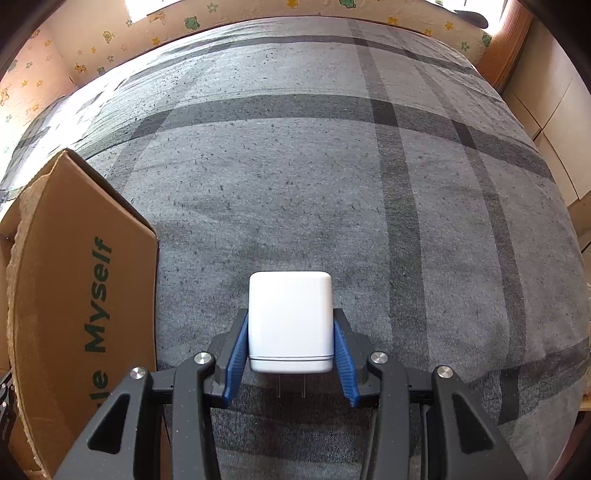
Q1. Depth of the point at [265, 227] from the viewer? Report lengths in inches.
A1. Looks like 6.6 in.

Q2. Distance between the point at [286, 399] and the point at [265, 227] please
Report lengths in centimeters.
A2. About 12.1 cm.

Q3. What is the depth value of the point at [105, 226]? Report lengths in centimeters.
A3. It's 10.2 cm away.

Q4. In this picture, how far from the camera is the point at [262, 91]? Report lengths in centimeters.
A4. Maybe 23.7 cm.

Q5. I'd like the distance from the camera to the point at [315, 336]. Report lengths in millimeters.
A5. The depth is 97 mm.

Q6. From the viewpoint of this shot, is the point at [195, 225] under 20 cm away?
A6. yes

